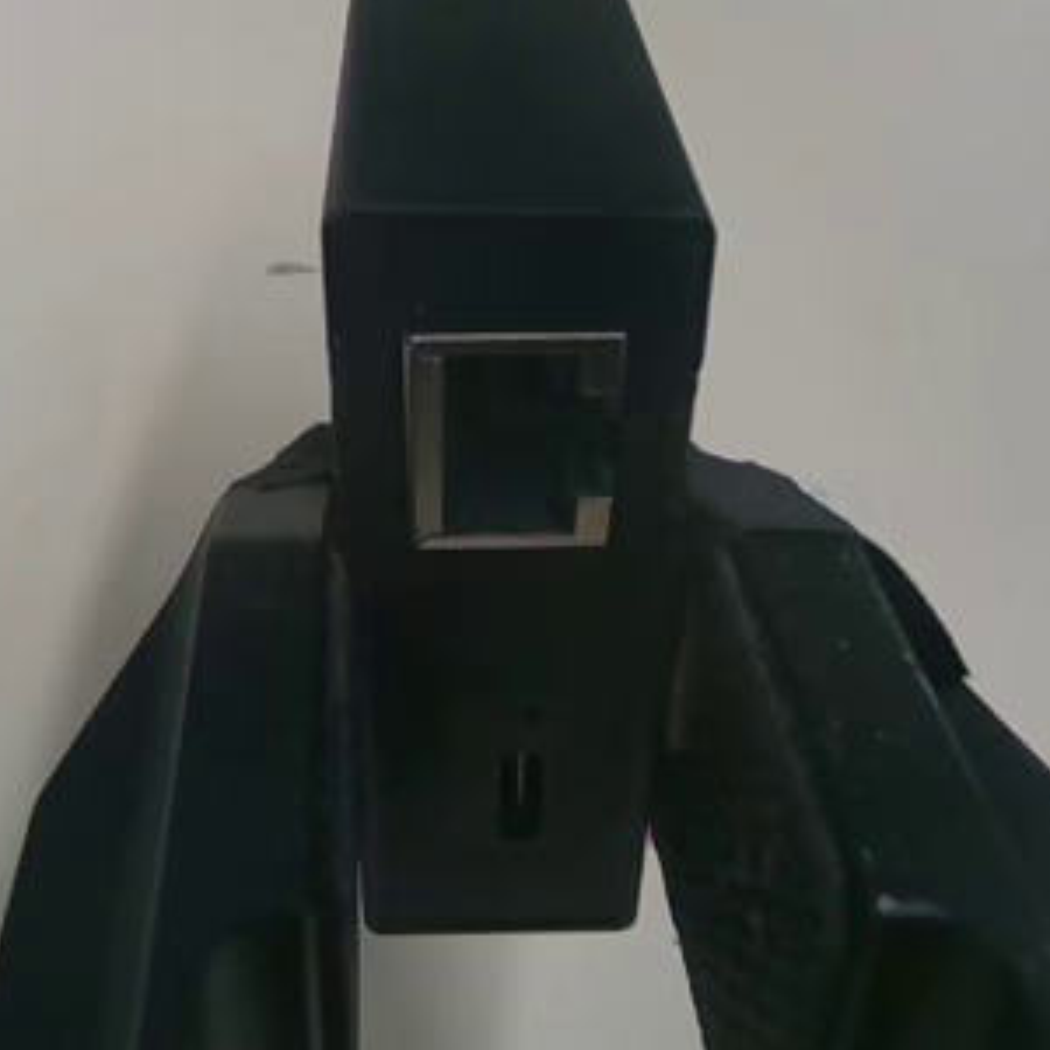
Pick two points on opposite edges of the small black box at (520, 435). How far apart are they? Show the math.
Physical size ≈ 1.9 cm
Opposite edges: (334, 435), (687, 435)
Size in the image = 687 − 334 = 353 px
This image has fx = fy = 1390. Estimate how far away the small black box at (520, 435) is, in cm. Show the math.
Distance from the camera = focal length × physical size / size in the image = 1390 × 1.9 / 353 = 7.5 cm
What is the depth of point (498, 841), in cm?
8.6
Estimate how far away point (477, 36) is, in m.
0.09
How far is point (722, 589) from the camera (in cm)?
7.4
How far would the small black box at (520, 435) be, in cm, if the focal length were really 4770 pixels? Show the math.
Distance from the camera = focal length × physical size / size in the image = 4770 × 1.9 / 353 = 25.7 cm
